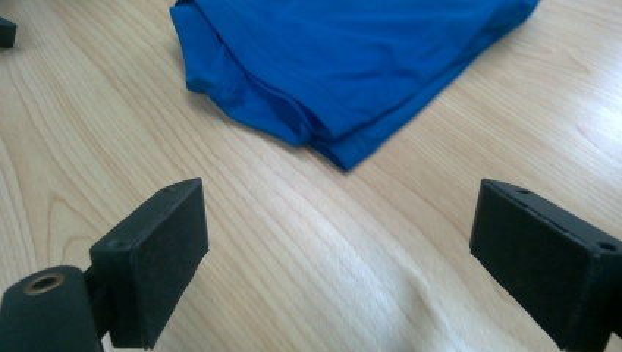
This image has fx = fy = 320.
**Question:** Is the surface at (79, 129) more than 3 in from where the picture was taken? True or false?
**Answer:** true

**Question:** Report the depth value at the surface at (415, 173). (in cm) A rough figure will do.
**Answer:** 16 cm

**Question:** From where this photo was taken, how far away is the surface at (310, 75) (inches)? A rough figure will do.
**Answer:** 7 in

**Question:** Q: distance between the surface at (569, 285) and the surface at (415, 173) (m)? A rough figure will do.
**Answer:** 0.10 m

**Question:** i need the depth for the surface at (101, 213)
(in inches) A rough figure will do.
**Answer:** 6 in

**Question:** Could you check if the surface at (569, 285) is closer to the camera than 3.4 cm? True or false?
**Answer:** false

